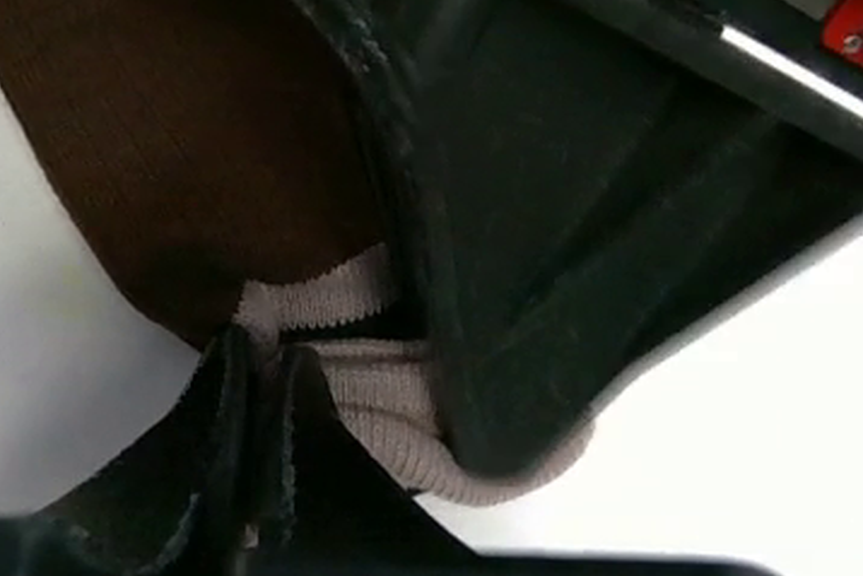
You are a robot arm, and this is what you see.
Relative to the gripper, is the dark brown sock at <177, 95> on the right or the left in this photo?
left
Would the fingertips stop short of being level with the dark brown sock at <177, 95> if the gripper moved 0.02 metres the way it points? Yes or no?
yes
